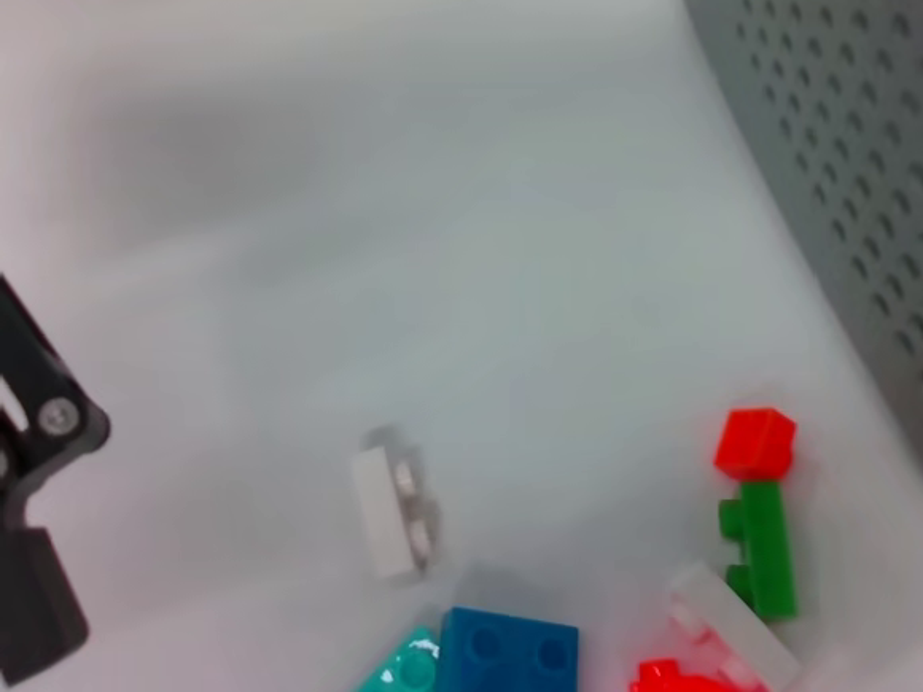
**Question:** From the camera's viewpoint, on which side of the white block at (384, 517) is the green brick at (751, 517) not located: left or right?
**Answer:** left

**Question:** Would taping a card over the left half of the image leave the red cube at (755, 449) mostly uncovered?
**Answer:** yes

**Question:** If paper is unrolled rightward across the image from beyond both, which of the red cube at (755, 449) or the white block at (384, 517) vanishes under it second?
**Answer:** the red cube

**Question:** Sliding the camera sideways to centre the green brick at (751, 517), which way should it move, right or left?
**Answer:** right

